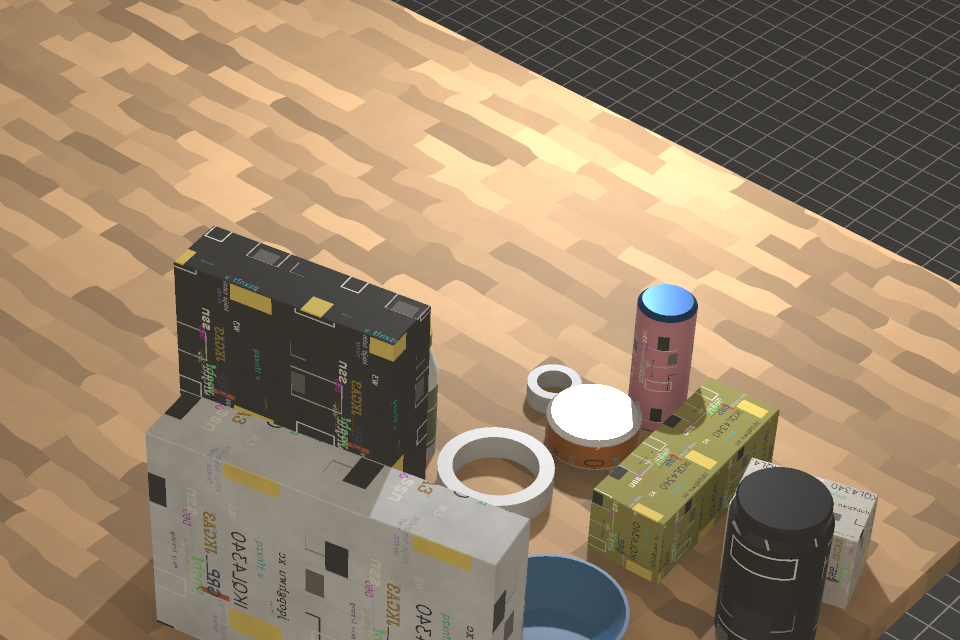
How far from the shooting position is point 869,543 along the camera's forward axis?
6.723 feet

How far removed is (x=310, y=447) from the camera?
184.1 cm

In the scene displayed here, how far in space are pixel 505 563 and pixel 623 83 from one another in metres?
2.065

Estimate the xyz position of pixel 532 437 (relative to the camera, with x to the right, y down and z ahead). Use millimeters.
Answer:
(46, 103, 2136)

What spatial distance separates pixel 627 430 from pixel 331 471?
393 millimetres

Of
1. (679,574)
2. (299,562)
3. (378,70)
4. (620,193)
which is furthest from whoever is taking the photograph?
(378,70)

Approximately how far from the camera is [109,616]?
197.8 cm

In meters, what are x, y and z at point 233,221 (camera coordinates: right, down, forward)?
(-0.245, -0.098, 2.411)

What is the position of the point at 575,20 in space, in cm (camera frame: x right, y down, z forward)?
(15.3, -48.0, 388.9)

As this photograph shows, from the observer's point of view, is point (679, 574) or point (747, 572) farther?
point (679, 574)

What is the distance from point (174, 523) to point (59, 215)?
0.605 meters

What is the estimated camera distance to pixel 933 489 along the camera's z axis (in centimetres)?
213.8

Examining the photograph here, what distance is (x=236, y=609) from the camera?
1917mm

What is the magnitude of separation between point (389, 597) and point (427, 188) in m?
0.731

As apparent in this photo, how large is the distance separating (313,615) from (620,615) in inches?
10.12

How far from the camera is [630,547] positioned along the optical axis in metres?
2.027

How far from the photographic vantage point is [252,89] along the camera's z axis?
259.9cm

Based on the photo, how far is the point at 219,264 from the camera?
6.187ft

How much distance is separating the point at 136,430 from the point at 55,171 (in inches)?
16.35

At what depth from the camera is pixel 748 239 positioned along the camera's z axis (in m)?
2.420

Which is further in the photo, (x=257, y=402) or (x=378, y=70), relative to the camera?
(x=378, y=70)

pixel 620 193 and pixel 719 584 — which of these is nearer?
pixel 719 584

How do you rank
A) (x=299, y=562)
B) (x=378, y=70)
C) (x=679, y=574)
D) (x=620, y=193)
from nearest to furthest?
(x=299, y=562), (x=679, y=574), (x=620, y=193), (x=378, y=70)
